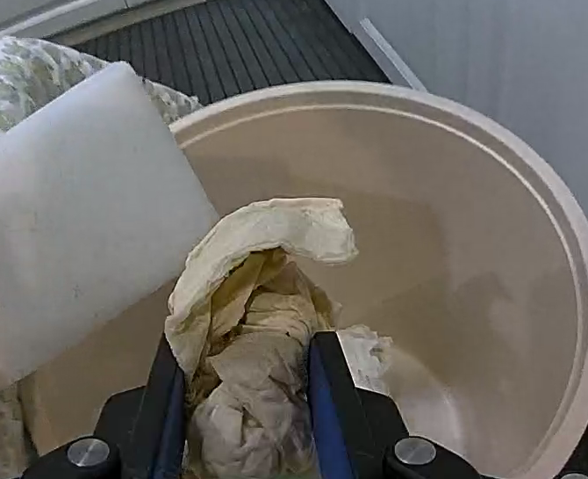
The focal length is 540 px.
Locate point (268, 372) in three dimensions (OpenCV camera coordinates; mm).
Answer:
(-5, 27, 107)

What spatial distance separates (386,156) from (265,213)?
218 mm

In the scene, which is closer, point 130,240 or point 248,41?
point 130,240

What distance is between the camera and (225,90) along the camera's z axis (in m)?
1.08

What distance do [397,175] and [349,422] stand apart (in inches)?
9.97

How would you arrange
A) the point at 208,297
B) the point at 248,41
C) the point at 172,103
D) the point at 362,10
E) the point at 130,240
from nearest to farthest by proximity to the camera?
the point at 208,297, the point at 130,240, the point at 172,103, the point at 362,10, the point at 248,41

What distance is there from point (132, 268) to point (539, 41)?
1.490ft

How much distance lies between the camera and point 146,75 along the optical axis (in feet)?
3.86

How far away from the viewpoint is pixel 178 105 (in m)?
0.41

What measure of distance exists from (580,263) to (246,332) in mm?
167

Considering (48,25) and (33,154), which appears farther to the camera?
(48,25)

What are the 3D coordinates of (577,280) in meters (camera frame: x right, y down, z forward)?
(0.123, 0.019, 0.212)

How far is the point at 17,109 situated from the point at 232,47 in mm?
996

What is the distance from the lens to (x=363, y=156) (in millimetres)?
324

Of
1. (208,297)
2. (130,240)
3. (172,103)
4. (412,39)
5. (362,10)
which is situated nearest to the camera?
(208,297)

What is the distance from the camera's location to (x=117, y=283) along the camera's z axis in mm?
138

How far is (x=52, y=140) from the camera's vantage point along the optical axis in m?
0.12

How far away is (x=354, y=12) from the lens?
38.57 inches

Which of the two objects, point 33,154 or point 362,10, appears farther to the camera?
point 362,10

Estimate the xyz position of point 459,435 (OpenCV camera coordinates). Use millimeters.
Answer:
(136, 158, 405)

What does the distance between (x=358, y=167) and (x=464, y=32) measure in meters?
0.36

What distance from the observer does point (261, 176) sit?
336 mm

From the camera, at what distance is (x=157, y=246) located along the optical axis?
140 mm
